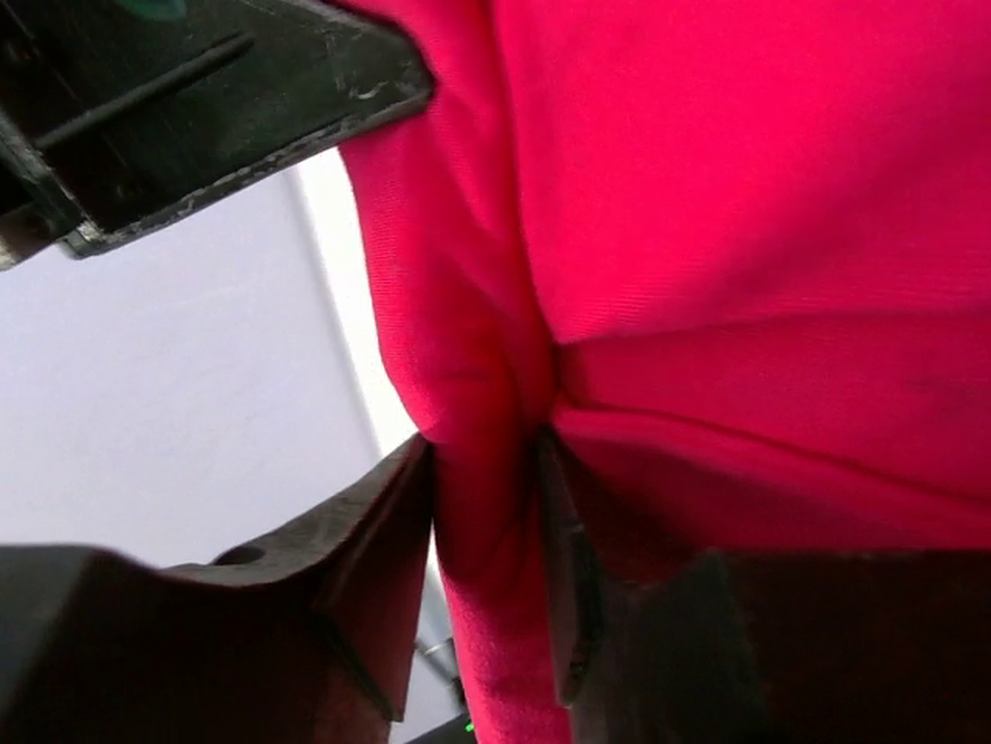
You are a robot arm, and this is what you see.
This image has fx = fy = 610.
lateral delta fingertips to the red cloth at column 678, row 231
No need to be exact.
3 cm to the right
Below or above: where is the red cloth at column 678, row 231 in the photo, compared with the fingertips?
above
